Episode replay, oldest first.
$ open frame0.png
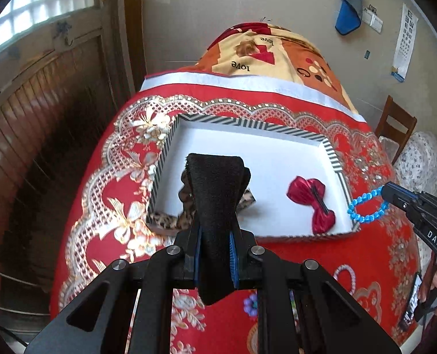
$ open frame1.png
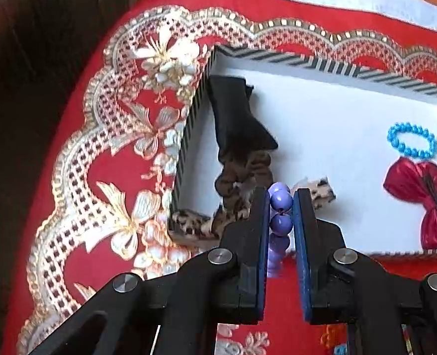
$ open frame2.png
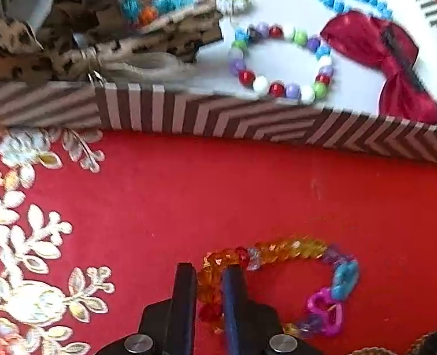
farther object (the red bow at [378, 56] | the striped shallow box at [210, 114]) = red bow
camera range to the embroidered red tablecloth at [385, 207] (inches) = 7.3
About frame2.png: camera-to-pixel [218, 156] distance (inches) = 7.1
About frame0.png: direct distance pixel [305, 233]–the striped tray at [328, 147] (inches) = 8.1
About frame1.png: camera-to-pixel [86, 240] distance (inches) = 10.7
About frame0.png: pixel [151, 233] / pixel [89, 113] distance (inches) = 16.8
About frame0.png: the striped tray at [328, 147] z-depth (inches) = 13.2
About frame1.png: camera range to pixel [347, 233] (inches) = 10.7
